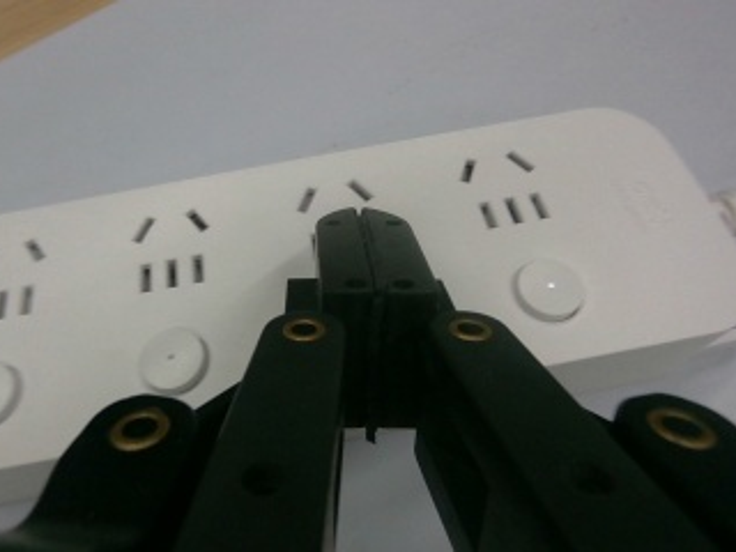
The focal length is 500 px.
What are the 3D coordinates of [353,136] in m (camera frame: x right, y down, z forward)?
(-0.006, -0.051, 0.182)

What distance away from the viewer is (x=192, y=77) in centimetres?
19.9

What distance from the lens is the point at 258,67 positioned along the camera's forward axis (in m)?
0.200

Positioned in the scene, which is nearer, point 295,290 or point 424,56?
point 295,290

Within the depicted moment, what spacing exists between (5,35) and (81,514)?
0.288 meters

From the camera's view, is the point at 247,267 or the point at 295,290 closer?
the point at 295,290

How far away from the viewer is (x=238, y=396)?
63mm

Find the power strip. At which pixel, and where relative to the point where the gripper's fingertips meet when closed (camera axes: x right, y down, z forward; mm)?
[596, 208], offset (56, -19, 17)

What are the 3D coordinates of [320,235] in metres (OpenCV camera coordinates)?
(-0.009, -0.008, 0.097)

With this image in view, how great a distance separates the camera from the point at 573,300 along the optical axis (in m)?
0.115

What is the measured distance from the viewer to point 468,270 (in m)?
0.120

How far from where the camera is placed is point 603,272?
0.120 meters

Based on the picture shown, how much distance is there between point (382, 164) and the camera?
5.30 inches

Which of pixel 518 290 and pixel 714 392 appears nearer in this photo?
pixel 518 290

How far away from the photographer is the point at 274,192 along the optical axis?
0.130 metres

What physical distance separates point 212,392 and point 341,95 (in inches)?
5.15

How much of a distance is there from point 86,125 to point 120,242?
0.095 metres

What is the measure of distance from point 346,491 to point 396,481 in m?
0.013
